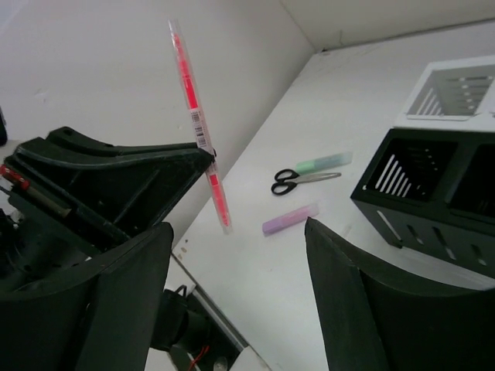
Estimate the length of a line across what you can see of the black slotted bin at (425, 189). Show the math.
Physical size ≈ 14.5 cm
Edge pixels: (422, 251), (428, 129)
Size in the image = √((428 - 422)² + (251 - 129)²) = 122 px
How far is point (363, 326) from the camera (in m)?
0.07
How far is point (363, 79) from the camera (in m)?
0.68
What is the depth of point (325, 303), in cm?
11.3
